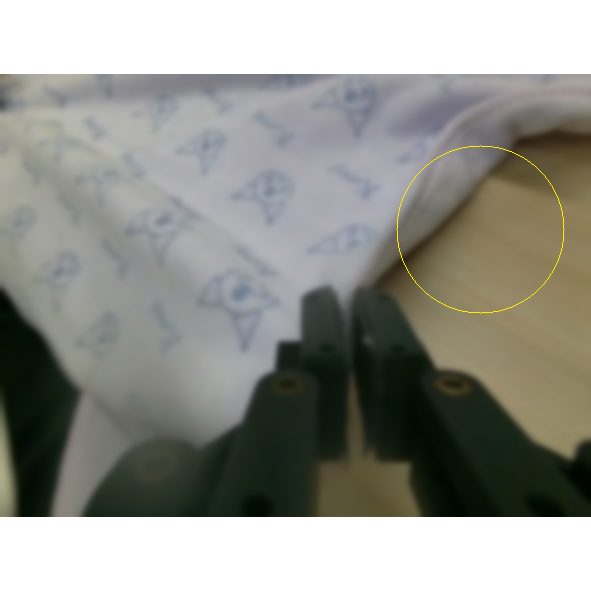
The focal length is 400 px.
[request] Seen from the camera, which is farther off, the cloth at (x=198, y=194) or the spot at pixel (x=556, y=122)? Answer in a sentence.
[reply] Seen from the camera, of the cloth at (x=198, y=194) and the spot at pixel (x=556, y=122) the further one is the cloth at (x=198, y=194).
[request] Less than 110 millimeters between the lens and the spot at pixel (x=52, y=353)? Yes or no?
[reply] No
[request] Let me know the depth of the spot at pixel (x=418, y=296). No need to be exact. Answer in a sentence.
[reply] The photo places the spot at pixel (x=418, y=296) at a depth of 166 millimeters.
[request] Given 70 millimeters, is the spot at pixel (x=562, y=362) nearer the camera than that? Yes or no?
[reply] No
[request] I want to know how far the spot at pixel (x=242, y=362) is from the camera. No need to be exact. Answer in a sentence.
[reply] The distance between the lens and the spot at pixel (x=242, y=362) is 129 millimeters.
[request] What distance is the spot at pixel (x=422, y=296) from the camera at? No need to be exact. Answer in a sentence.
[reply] The distance between the camera and the spot at pixel (x=422, y=296) comes out to 165 millimeters.
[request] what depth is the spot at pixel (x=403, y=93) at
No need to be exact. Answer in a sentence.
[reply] The spot at pixel (x=403, y=93) is at a depth of 192 millimeters.
